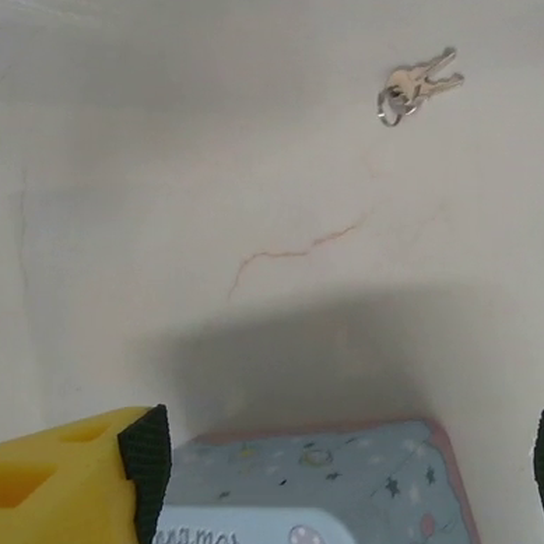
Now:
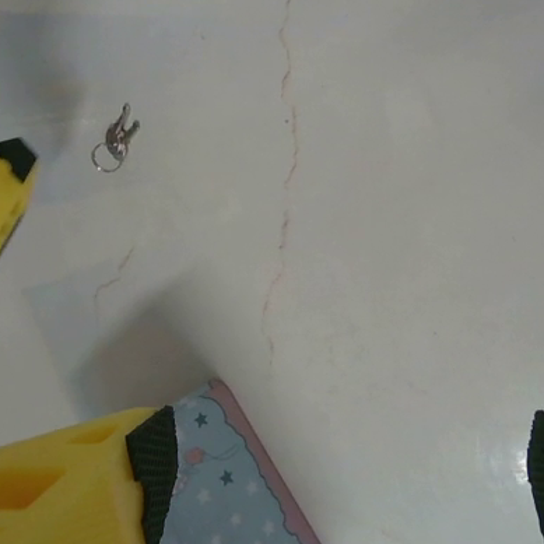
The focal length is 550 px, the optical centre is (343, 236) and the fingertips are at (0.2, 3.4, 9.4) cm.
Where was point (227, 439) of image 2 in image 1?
[449, 505]
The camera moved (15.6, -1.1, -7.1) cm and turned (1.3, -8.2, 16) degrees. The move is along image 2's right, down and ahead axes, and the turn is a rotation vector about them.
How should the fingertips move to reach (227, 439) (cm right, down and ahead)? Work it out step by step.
Match in image 1: (449, 505)
Lens distortion: small
Without the rotation = (449, 505) rotated by (-1.3, 8.2, -16) degrees = (612, 481)
Parallax in x = 612 - 227 = 385 px
Pixels from centre = 612 - 343 = 269 px
Depth = (focal length · move right - pixels from centre · move ahead) / parallax = (550 · 15.6 - 269 · (-7.1)) / 385 = (8580 - (-1909.9)) / 385 = 10489.9 / 385 = 27.2 cm
Right of the camera = (x - centre x) · depth / focal length = (227 - 343) · 27.2 / 550 = -5.7 cm
Down from the camera = (y - centre y) · depth / focal length = (439 - 236) · 27.2 / 550 = 10.0 cm
Offset = (right, down, depth) - fingertips = (-5.7, 10.0, 27.2) - (0.2, 3.4, 9.4) = (-5.9, 6.6, 17.8) cm
Is that point where the fingertips would close? no
